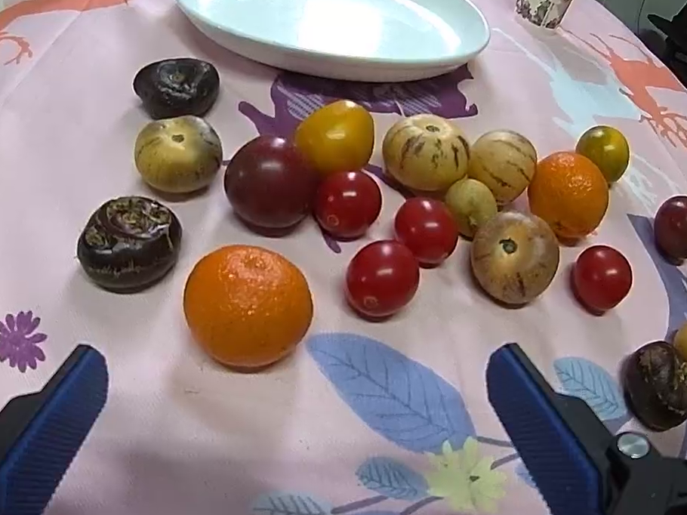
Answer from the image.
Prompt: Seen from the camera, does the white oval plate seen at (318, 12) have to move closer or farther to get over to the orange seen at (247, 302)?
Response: Closer

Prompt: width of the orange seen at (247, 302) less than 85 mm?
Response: Yes

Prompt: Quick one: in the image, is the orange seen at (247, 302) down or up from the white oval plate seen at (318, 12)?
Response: Down

